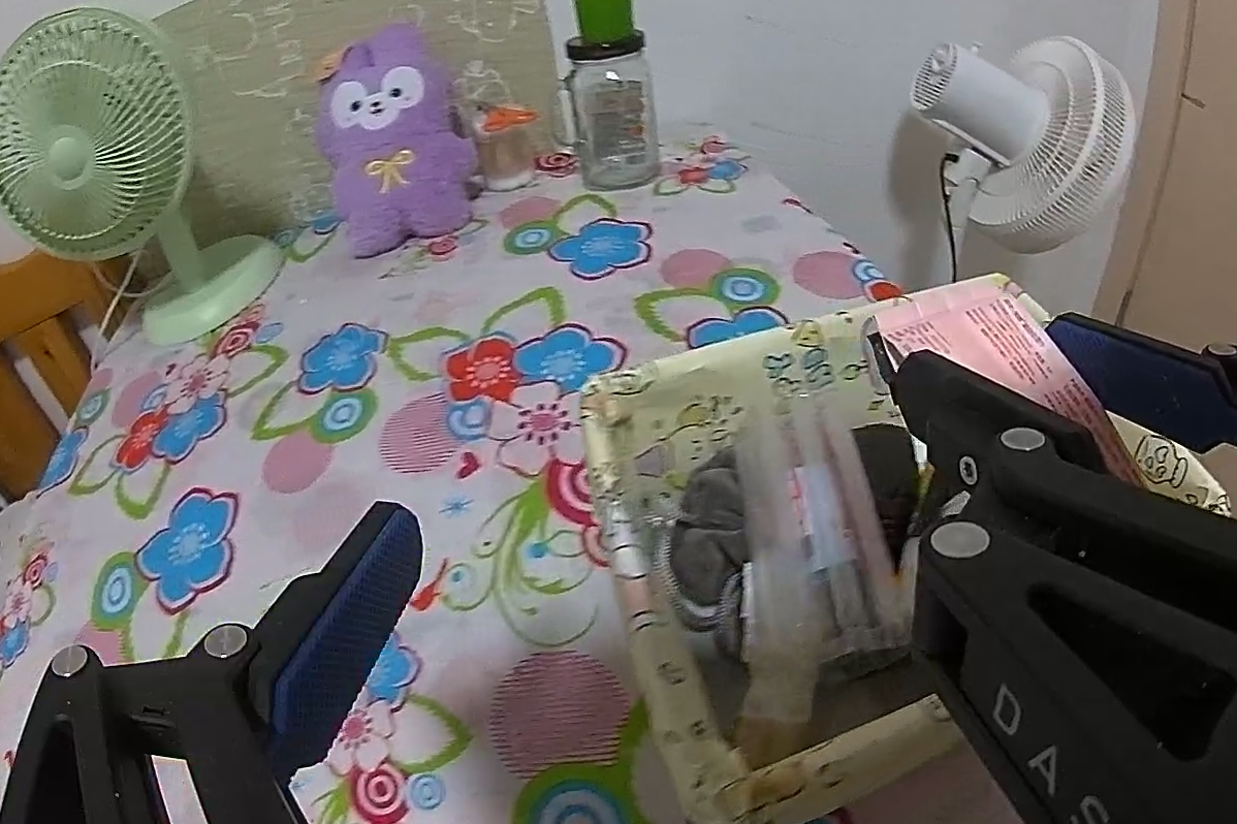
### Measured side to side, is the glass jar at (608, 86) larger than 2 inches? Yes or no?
yes

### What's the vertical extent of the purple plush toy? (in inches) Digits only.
6.3

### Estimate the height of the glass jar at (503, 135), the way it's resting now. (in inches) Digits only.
3.1

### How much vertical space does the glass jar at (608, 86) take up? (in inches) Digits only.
5.2

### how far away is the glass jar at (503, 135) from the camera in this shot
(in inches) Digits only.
22.4

